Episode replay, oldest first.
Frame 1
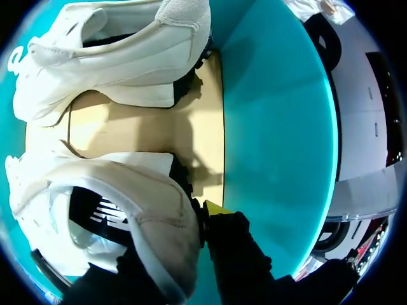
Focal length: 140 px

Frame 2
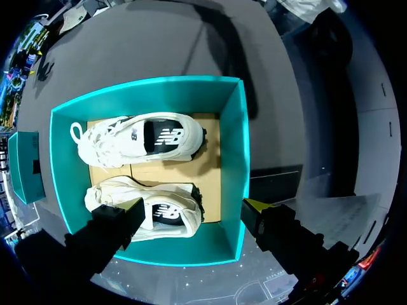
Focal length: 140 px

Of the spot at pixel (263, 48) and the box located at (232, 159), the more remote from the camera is the spot at pixel (263, 48).
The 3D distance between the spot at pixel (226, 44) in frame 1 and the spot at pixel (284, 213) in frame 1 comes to 0.205 meters.
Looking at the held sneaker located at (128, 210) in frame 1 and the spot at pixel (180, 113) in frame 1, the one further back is the spot at pixel (180, 113) in frame 1.
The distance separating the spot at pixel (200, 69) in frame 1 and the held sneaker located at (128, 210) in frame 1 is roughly 0.178 meters.
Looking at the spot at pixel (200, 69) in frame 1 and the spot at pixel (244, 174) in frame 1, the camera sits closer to the spot at pixel (244, 174) in frame 1.
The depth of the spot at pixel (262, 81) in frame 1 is 0.094 meters.
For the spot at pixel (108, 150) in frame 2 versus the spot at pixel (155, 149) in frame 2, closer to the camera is the spot at pixel (108, 150) in frame 2.
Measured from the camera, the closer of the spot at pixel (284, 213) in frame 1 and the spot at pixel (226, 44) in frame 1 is the spot at pixel (284, 213) in frame 1.
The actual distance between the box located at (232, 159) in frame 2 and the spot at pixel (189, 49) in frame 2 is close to 0.310 meters.
